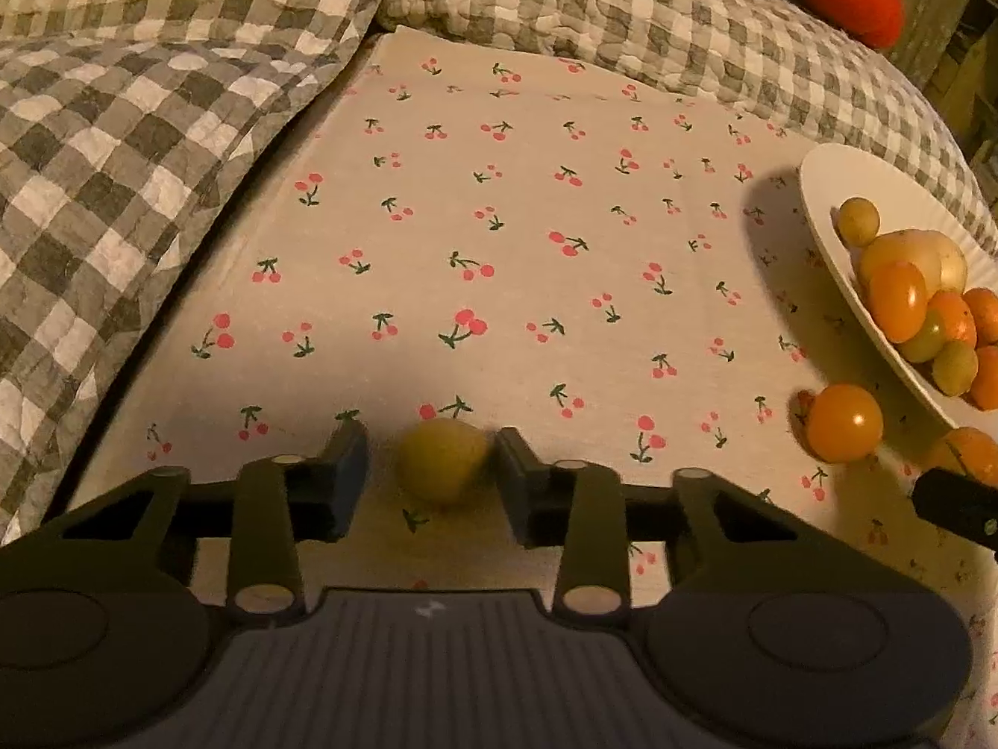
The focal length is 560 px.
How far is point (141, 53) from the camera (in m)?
0.192
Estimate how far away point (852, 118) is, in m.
0.307
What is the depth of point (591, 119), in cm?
27.9
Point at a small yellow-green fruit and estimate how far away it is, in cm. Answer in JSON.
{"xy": [439, 453], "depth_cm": 14.7}
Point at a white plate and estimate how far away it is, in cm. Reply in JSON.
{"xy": [833, 174], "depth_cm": 24.5}
